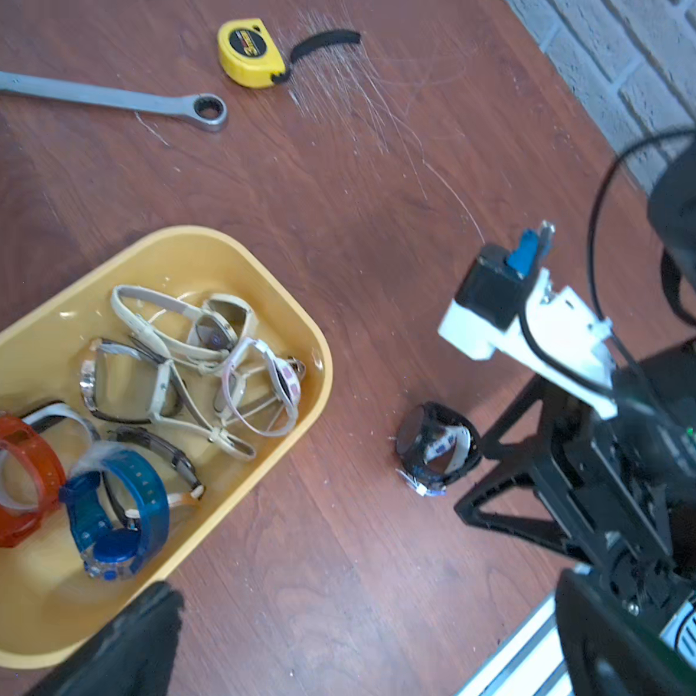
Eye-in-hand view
Aligning the TCP with the watch near x=116, y=549 requires a shift to the left.
Relative to the gripper's fingertips, the yellow tape measure near x=253, y=62 is positioned 11.5 cm to the left, 15.4 cm up and 39.2 cm forward.
Projected onto the approach axis, the distance from the fingertips to the watch near x=116, y=549 comes to 11.3 cm.
